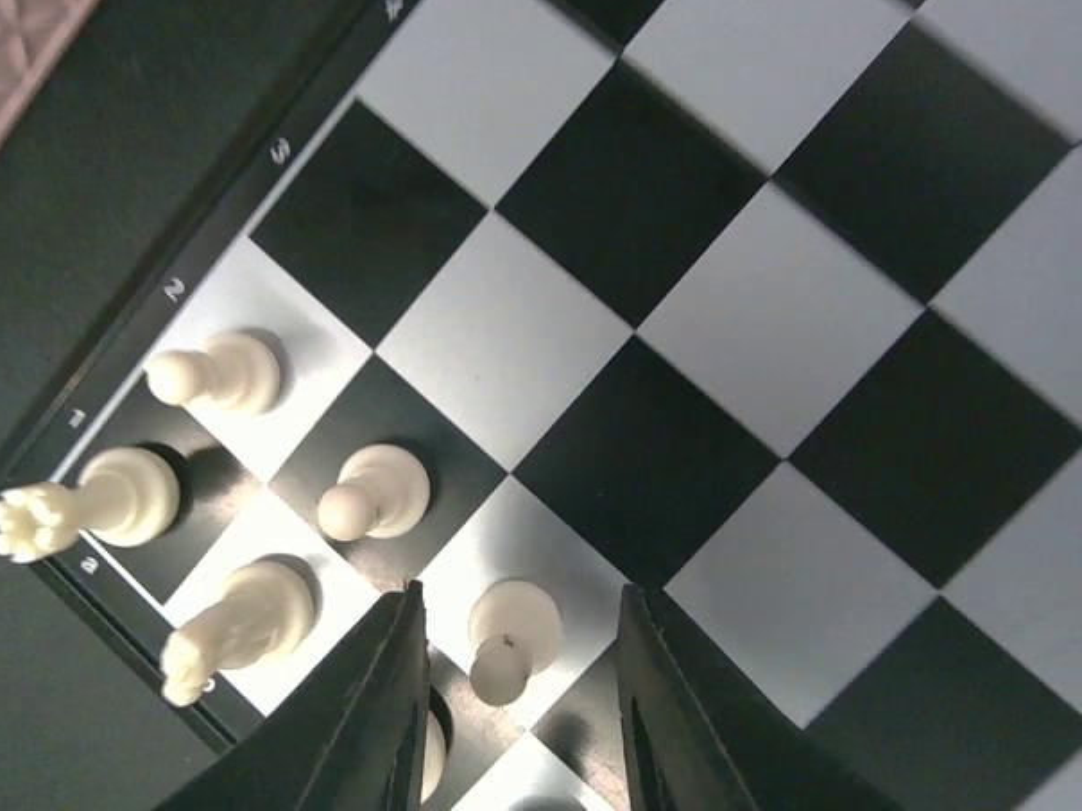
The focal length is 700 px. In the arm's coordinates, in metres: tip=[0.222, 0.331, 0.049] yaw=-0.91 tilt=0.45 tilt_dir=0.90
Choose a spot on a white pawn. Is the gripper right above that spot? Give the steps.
White pawn: at (513, 634)
Where the gripper would land: (535, 582)
Gap right in the picture ≈ -0.003 m
Gap up in the picture ≈ -0.005 m
Picture right, in the arm's axes = (cos(yaw), sin(yaw)) = (cos(-0.91), sin(-0.91)) = (0.614, -0.790)
Picture up, in the arm's axes = (-sin(yaw), cos(yaw)) = (0.790, 0.614)
Move = gap right · picture right + gap up · picture up = -0.003 · (0.614, -0.790) + (-0.005) · (0.790, 0.614) = (-0.006, -0.001) m
Target = tip + move = (0.222, 0.331) + (-0.006, -0.001) = (0.216, 0.330) m
Distance to move = √((-0.006)² + (-0.001)²) = 0.006 m
Lined up (within 0.02 m)? 0.006 < 0.02, so yes
